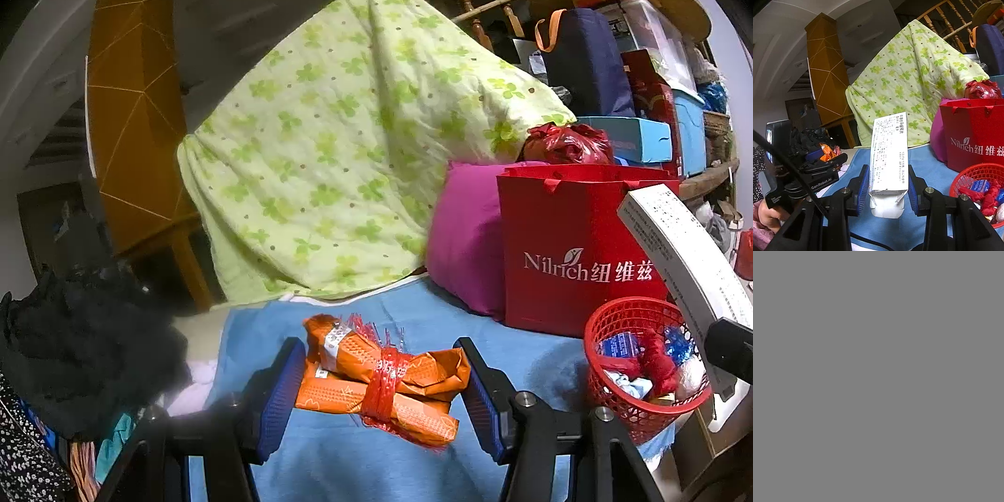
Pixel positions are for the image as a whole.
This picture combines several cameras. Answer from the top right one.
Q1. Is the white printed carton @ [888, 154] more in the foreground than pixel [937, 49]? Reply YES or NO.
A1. YES

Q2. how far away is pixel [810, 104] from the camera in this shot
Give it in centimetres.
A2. The camera is 420 centimetres from pixel [810, 104].

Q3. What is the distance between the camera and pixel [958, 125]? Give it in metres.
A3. 0.36 metres or so.

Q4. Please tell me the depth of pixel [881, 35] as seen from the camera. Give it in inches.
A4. Close to 107 inches.

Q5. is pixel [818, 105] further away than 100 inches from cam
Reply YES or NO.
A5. NO

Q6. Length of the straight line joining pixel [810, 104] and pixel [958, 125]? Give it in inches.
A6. Around 196 inches.

